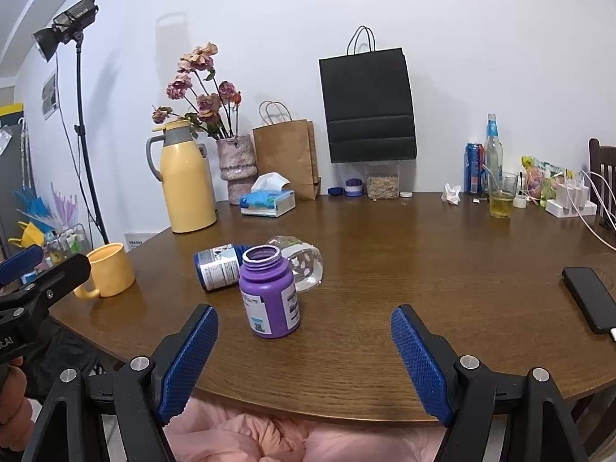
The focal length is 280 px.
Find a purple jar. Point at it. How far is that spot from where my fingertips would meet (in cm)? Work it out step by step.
Where the fingertips would meet: pixel (306, 307), depth ≈ 12.9 cm
Purple jar: pixel (267, 289), depth ≈ 28.1 cm
Forward = object depth - fingertip depth = 28.1 - 12.9 = 15.2 cm
Right of the fingertips ≈ -3.9 cm
Down from the fingertips ≈ 2.4 cm
Straight-line distance = √(forward² + right² + down²) = √(15.2² + (-3.9)² + 2.4²) = 15.9 cm
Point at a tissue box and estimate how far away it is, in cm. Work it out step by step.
Position in the image: (270, 204)
Edges: (239, 203), (295, 203)
Apparent size = 295 - 239 = 56 px
Real size ≈ 16.2 cm
Distance = focal length · real size / apparent size = 280 · 16.2 / 56 = 81.0 cm
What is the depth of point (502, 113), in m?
0.667
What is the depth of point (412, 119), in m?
0.662
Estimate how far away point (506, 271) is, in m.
0.353
